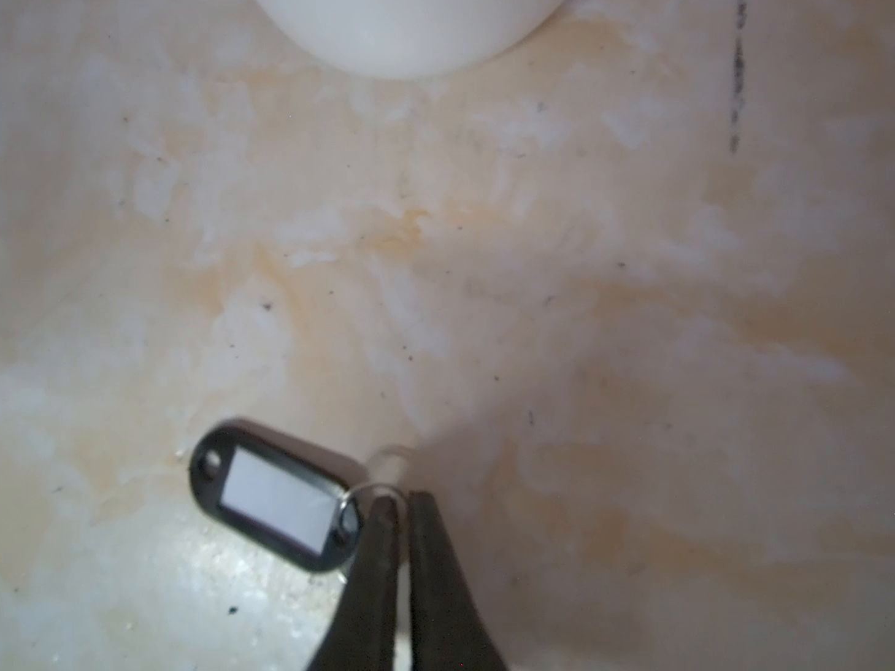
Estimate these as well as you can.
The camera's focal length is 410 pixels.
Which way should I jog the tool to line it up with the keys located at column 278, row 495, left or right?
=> left
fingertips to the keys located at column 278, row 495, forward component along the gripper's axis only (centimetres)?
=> 1.1 centimeters
